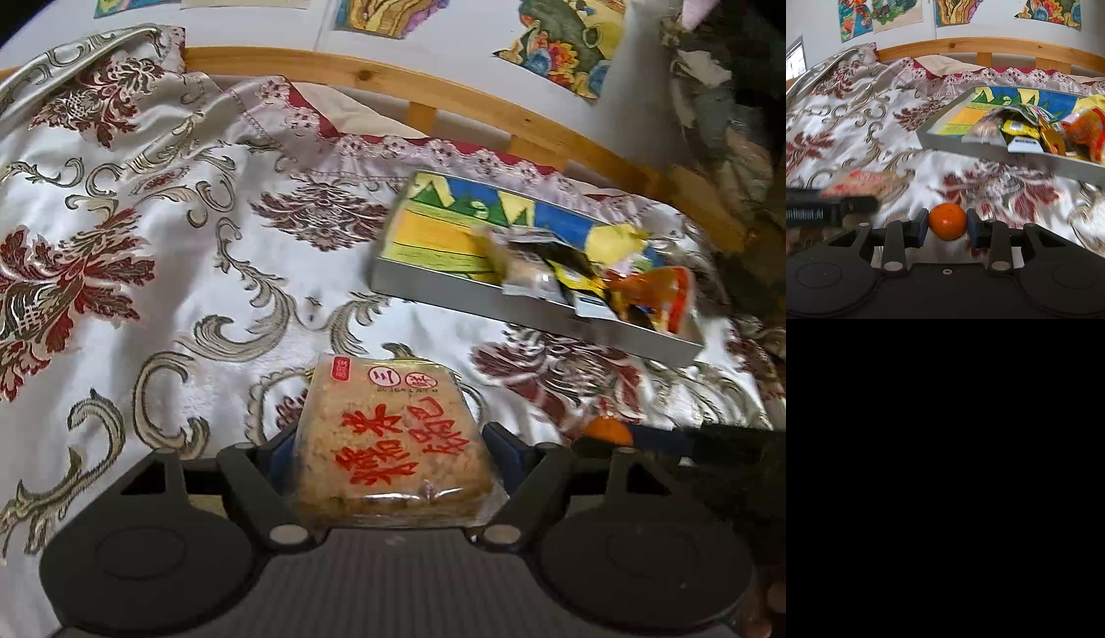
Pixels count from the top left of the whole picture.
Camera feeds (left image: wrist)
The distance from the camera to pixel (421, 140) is 47.8 cm.
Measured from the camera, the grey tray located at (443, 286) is 29.8 cm away.
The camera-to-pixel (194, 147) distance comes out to 34.6 cm.
